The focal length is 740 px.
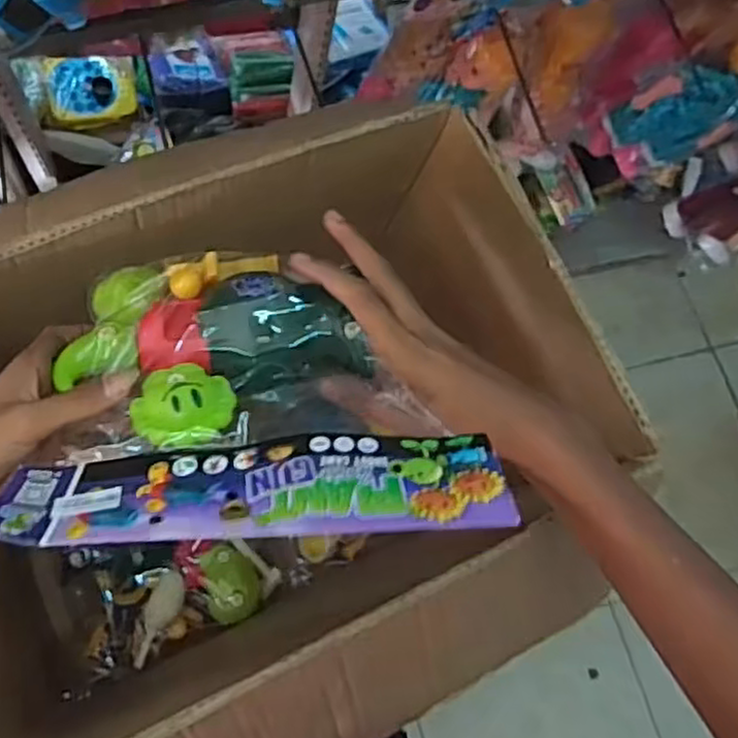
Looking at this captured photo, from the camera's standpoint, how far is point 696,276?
5.666 ft

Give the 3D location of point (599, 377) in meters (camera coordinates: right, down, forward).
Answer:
(0.147, 0.000, 0.542)

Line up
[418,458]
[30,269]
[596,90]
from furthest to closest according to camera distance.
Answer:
[596,90] > [30,269] > [418,458]

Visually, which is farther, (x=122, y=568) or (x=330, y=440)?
(x=122, y=568)

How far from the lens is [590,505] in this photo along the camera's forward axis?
0.427m

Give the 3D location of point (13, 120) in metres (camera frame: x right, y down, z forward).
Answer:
(-0.535, -0.374, 0.996)

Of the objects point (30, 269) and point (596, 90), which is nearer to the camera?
point (30, 269)

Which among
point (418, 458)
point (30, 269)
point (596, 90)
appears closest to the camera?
point (418, 458)

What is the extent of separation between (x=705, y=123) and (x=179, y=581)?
3.153ft

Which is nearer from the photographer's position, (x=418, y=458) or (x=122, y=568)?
(x=418, y=458)

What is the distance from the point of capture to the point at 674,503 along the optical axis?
1.761 meters

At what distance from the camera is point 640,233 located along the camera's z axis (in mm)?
1672

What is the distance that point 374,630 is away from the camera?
46.3 centimetres

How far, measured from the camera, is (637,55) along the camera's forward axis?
3.759 ft

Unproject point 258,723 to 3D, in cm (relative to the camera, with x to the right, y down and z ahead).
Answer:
(-7.1, 20.3, 45.7)

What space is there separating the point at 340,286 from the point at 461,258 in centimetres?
24.8

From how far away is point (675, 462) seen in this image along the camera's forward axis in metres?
1.756

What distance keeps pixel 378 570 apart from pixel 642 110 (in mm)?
826

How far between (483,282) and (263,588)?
1.096ft

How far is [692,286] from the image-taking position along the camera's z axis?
1.733 meters

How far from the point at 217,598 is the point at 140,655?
7.9 centimetres

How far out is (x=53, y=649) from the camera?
66.7cm

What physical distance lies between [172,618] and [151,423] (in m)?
0.336
